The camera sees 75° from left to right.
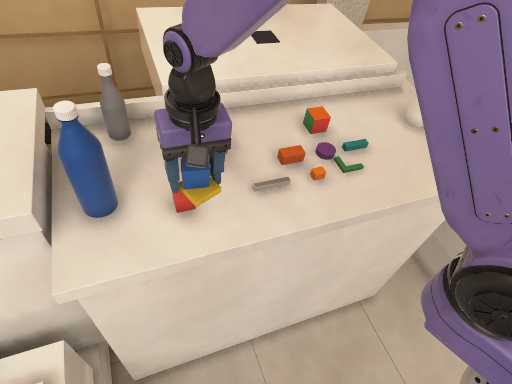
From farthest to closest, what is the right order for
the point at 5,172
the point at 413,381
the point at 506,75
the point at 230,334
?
the point at 413,381, the point at 230,334, the point at 5,172, the point at 506,75

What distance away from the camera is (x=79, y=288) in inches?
22.41

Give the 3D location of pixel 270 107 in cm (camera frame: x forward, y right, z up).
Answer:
(96.6, 4.2, 24.3)

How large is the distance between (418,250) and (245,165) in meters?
1.193

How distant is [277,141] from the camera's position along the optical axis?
874 millimetres

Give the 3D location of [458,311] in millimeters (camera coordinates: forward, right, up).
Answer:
(292, 176, -104)

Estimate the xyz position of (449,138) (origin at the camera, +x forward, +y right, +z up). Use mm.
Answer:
(226, 130, 36)

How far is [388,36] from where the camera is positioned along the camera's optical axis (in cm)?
186.2

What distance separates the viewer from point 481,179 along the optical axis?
8.89 inches

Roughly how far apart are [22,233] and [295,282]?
0.696 meters

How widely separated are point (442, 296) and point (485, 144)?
0.520ft

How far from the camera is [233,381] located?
3.931 ft

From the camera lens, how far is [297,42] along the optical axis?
3.526ft

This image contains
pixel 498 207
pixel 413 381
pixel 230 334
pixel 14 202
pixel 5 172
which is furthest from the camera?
pixel 413 381

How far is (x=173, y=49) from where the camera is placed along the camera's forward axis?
1.159ft

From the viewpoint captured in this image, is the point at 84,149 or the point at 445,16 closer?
the point at 445,16

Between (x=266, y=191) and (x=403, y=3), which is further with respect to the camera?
(x=403, y=3)

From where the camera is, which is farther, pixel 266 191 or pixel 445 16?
pixel 266 191

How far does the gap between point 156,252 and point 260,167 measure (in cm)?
31.5

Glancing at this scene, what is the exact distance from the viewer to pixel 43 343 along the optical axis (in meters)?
0.933

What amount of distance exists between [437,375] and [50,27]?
7.049 ft

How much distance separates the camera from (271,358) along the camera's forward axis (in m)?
1.263

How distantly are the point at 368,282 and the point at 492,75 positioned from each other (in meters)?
1.203
